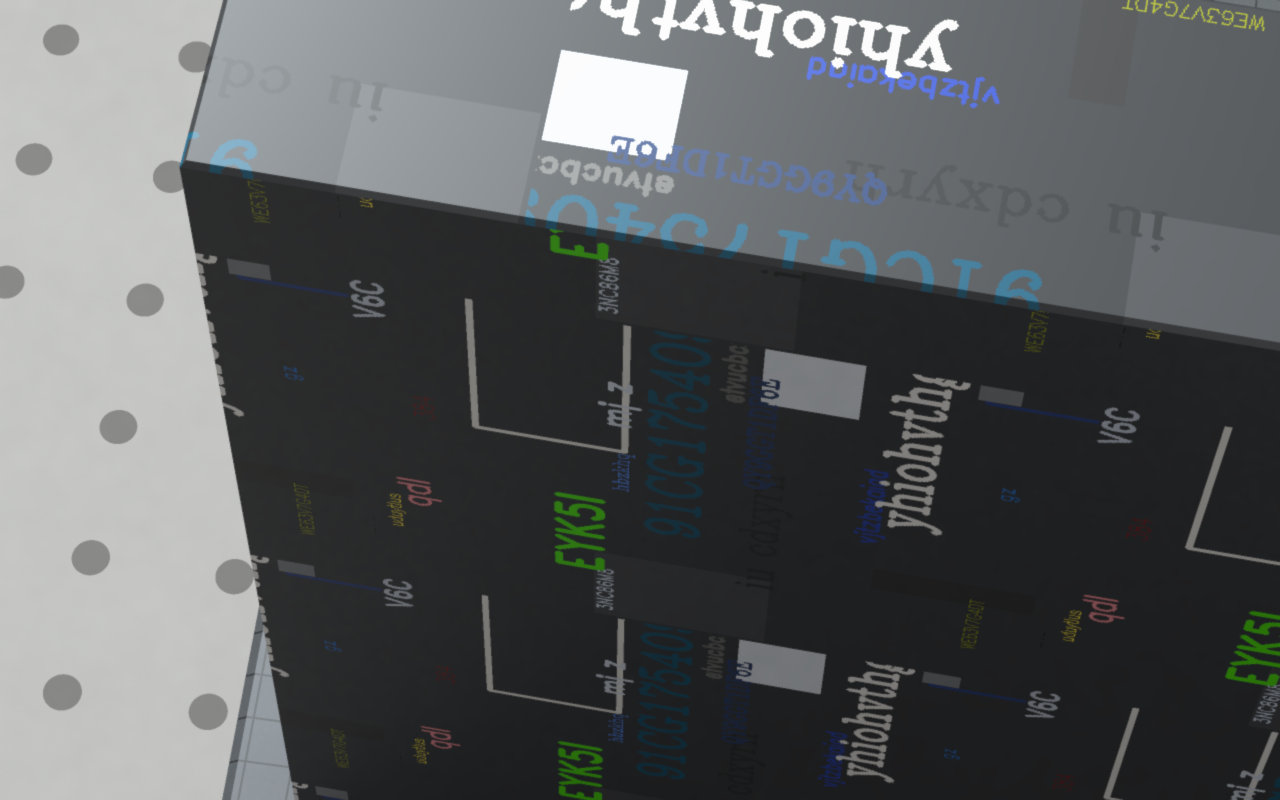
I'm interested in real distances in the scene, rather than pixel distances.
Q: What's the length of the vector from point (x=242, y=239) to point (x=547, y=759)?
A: 18.7 cm
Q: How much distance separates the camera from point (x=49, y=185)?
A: 175.4 cm
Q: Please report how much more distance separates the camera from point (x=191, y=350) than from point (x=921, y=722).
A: 103.8 cm
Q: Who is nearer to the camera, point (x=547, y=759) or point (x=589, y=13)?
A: Point (x=589, y=13)
